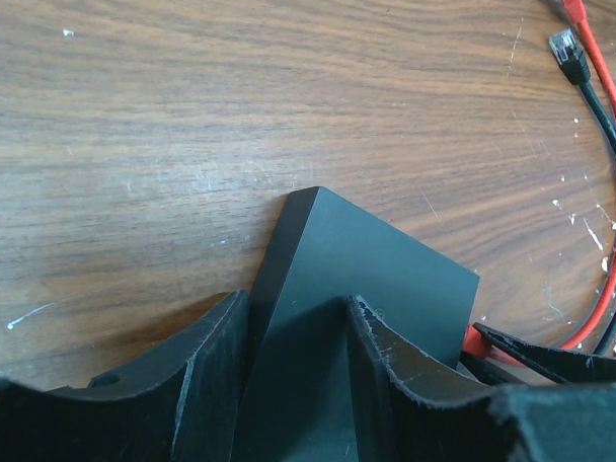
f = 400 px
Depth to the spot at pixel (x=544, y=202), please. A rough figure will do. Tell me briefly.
About 10 inches.
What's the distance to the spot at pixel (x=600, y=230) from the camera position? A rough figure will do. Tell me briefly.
Approximately 12 inches.
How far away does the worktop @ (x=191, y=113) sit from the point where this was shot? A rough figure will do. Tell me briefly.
Approximately 6 inches.
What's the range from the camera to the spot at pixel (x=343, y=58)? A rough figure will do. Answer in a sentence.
I'd estimate 7 inches.
